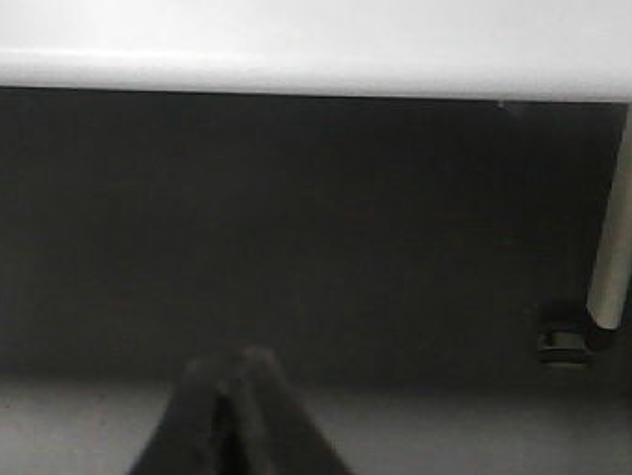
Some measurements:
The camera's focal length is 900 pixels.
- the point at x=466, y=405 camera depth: 1104 mm
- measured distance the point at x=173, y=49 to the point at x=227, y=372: 283 mm
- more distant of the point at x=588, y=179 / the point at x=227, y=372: The point at x=588, y=179
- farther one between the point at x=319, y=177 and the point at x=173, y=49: The point at x=319, y=177
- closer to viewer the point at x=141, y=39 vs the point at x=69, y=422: The point at x=141, y=39
